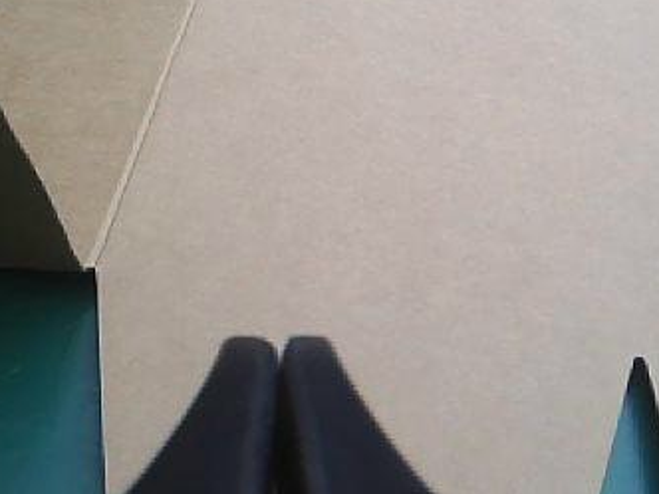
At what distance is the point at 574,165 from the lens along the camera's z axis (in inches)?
15.88

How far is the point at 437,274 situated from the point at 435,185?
4.6 cm

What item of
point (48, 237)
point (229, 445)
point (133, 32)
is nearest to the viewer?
point (229, 445)

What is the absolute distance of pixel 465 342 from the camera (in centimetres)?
33.7

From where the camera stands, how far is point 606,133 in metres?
0.42

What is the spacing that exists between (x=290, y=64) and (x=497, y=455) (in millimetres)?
196

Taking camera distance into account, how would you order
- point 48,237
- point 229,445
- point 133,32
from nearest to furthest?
point 229,445
point 48,237
point 133,32

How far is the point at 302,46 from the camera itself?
0.44 metres

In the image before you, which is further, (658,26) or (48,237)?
(658,26)

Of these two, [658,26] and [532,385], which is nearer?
[532,385]

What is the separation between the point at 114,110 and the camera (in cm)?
38.7

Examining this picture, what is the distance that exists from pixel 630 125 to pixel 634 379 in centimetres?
13.4

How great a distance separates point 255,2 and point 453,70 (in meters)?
0.10

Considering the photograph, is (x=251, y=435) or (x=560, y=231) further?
(x=560, y=231)

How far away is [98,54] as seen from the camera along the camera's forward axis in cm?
40.8

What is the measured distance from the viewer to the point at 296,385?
10.5cm

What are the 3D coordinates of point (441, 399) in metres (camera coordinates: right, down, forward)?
(0.035, 0.048, 0.321)

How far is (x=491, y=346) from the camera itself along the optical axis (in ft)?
1.11

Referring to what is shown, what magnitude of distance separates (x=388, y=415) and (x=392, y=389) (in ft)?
0.03

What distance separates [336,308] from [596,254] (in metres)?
0.10

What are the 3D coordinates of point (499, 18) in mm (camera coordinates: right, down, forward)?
(81, -109, 468)

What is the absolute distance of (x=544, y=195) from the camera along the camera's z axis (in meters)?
0.39

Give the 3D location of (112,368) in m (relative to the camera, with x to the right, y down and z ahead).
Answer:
(-0.068, 0.038, 0.310)
